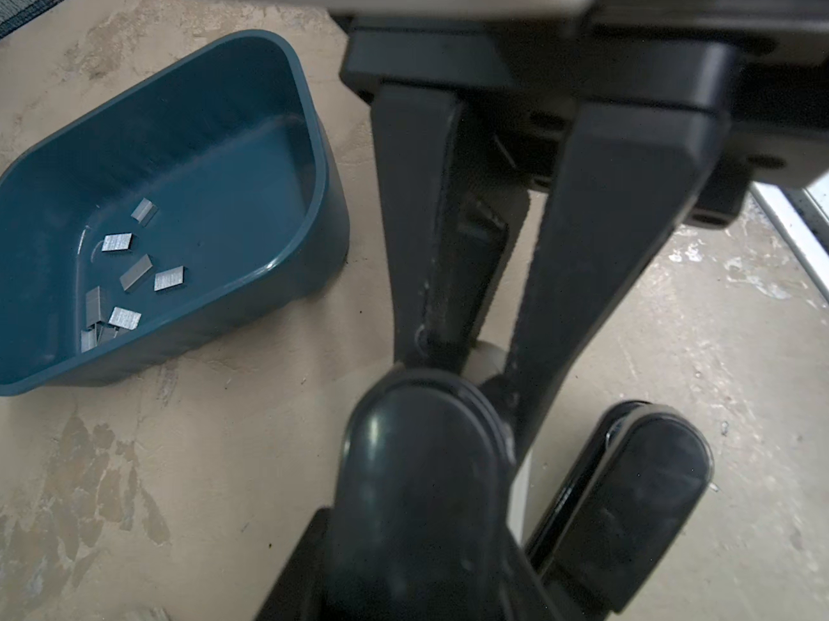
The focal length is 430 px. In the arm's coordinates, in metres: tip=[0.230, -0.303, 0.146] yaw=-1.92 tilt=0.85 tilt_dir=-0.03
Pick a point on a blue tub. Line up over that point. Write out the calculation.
Blue tub: pixel (185, 124)
Where the gripper would land: (489, 470)
Gap right in the picture: about -0.197 m
Gap up in the picture: about 0.217 m
Picture right, in the arm's axes = (cos(yaw), sin(yaw)) = (cos(-1.92), sin(-1.92)) = (-0.342, -0.940)
Picture up, in the arm's axes = (-sin(yaw), cos(yaw)) = (0.940, -0.342)
Move = gap right * picture right + gap up * picture up = -0.197 * (-0.342, -0.940) + 0.217 * (0.940, -0.342) = (0.271, 0.111) m
New position = tip + move = (0.230, -0.303) + (0.271, 0.111) = (0.501, -0.192) m
Length of the move = sqrt(0.271^2 + 0.111^2) = 0.293 m
Lined up before the move (within 0.02 m)? 0.293 >= 0.02, so no
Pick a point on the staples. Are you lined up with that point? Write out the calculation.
Staples: pixel (138, 273)
Where the gripper would land: (489, 470)
Gap right in the picture: about -0.241 m
Gap up in the picture: about 0.122 m
Picture right, in the arm's axes = (cos(yaw), sin(yaw)) = (cos(-1.92), sin(-1.92)) = (-0.342, -0.940)
Picture up, in the arm's axes = (-sin(yaw), cos(yaw)) = (0.940, -0.342)
Move = gap right * picture right + gap up * picture up = -0.241 * (-0.342, -0.940) + 0.122 * (0.940, -0.342) = (0.197, 0.185) m
New position = tip + move = (0.230, -0.303) + (0.197, 0.185) = (0.427, -0.118) m
Length of the move = sqrt(0.197^2 + 0.185^2) = 0.270 m
Lined up (within 0.02 m)? 0.270 >= 0.02, so no
